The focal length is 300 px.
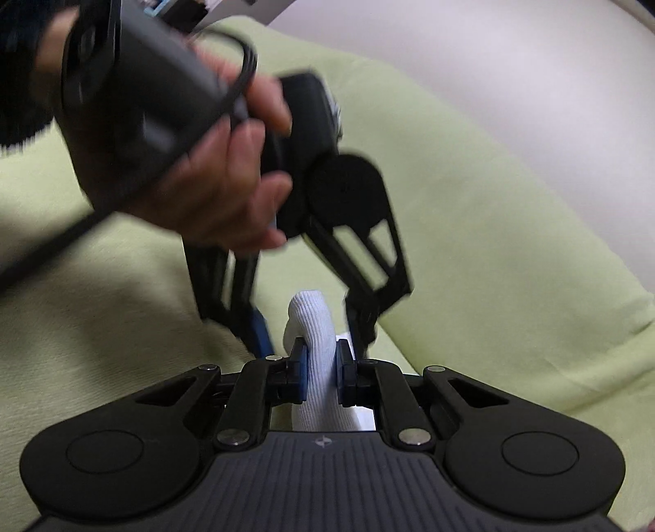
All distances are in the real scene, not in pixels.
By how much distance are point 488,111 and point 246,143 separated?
0.85 metres

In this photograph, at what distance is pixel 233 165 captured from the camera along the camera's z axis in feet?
0.40

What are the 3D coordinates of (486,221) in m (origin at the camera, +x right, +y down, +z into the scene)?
(0.268, -0.102, 0.470)

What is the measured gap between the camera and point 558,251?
40.9 cm

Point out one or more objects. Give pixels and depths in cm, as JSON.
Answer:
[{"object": "pale wall", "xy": [532, 61], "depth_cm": 61.2}]

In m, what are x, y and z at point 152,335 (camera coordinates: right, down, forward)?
(-0.130, 0.040, 0.198)

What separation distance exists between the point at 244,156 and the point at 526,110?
88.9 cm

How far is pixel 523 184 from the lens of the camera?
17.48 inches

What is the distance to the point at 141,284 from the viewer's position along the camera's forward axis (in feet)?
0.75

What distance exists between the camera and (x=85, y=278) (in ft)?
0.61

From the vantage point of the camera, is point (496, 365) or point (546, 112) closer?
point (496, 365)

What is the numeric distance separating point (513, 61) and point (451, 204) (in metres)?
0.67

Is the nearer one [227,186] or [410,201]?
[227,186]

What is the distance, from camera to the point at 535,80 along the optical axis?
61.4 centimetres

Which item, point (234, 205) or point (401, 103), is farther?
point (401, 103)

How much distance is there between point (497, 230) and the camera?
1.515 ft

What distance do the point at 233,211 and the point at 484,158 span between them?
51.0 centimetres

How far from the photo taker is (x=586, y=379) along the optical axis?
14.55 inches
